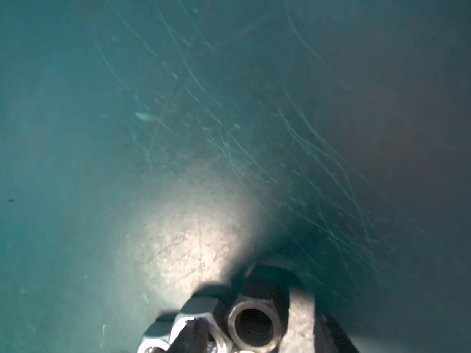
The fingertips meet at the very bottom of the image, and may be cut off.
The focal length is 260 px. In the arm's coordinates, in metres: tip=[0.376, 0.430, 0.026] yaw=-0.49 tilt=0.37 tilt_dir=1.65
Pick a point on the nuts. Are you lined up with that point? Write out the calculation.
Nuts: at (253, 327)
Spot straight below the gripper: (254, 344)
Offset right in the image ≈ -0.001 m
Offset up in the image ≈ 0.005 m
Image right, in the arm's axes = (cos(yaw), sin(yaw)) = (cos(-0.49), sin(-0.49)) = (0.882, -0.471)
Image up, in the arm's axes = (-sin(yaw), cos(yaw)) = (0.471, 0.882)
Move = offset right × image right + offset up × image up = -0.001 × (0.882, -0.471) + 0.005 × (0.471, 0.882) = (0.001, 0.005) m
Goal = tip + move = (0.376, 0.430) + (0.001, 0.005) = (0.377, 0.435) m
Distance to move = √(0.001² + 0.005²) = 0.005 m
Lined up (within 0.02 m)? 0.005 < 0.02, so yes
